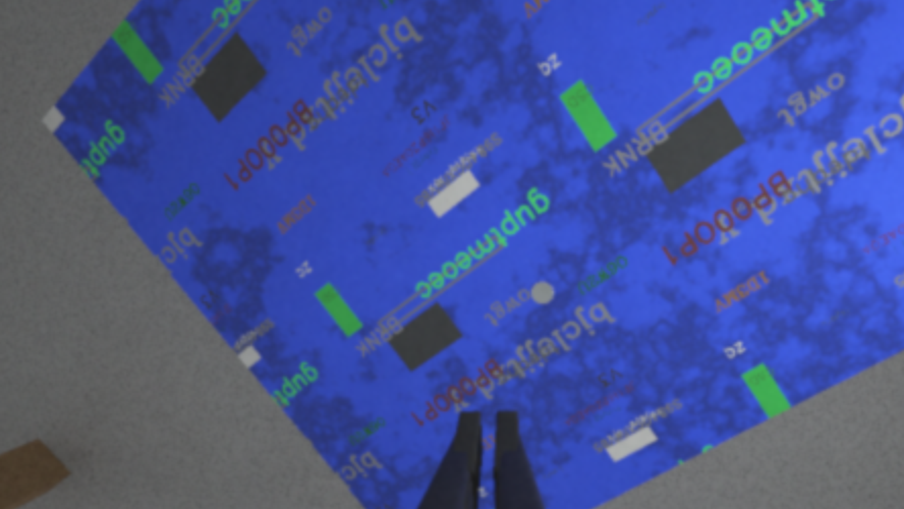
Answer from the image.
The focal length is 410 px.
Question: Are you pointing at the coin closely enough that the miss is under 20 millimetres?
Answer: no

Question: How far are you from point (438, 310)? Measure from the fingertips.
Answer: around 276 millimetres

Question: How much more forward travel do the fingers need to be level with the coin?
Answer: around 252 millimetres

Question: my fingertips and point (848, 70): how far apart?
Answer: around 409 millimetres

